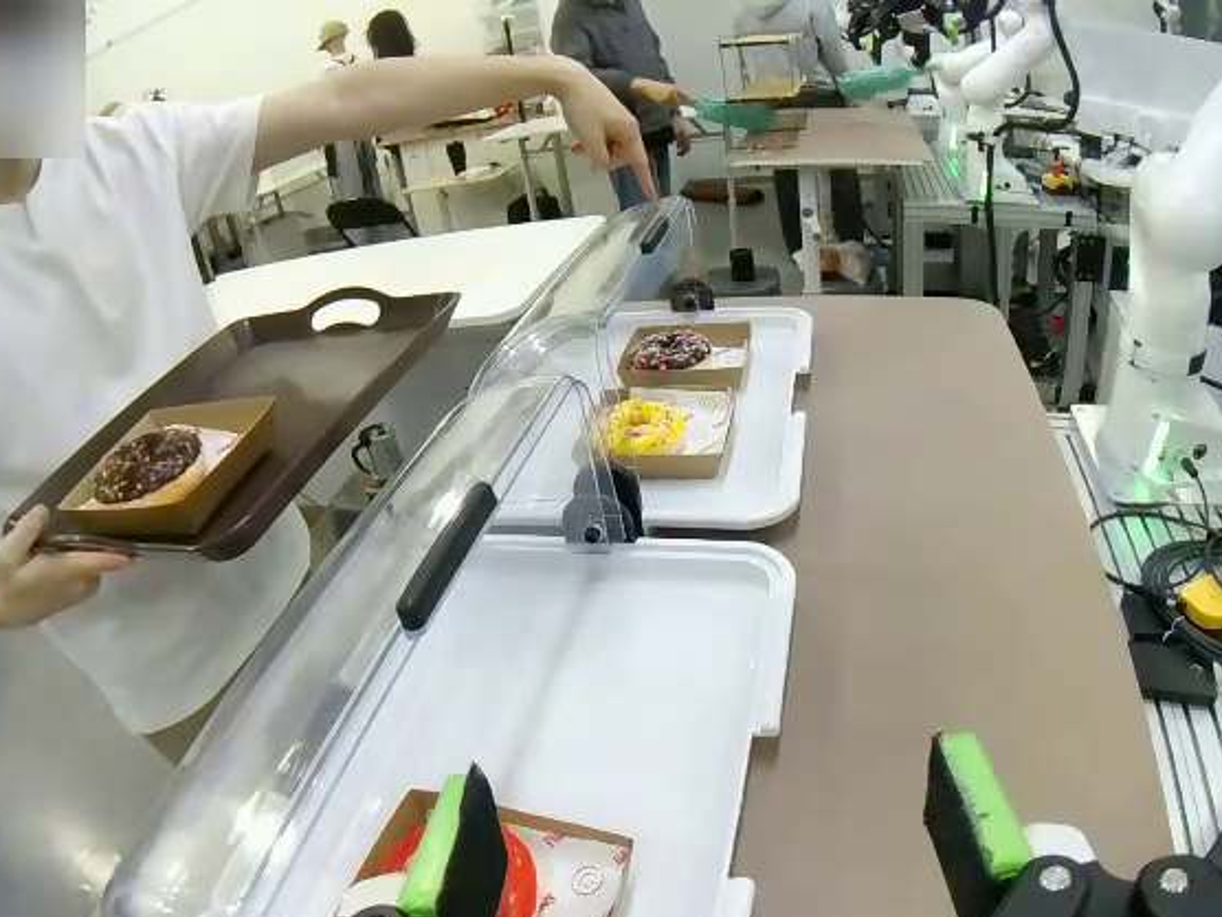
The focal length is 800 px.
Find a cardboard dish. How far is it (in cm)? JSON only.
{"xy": [721, 372], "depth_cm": 83.1}
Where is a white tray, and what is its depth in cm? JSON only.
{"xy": [609, 682], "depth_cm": 53.3}
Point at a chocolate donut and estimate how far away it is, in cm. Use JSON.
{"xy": [146, 462], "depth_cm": 47.0}
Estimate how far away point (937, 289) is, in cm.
269.4
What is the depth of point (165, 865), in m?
0.272
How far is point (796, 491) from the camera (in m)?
0.652
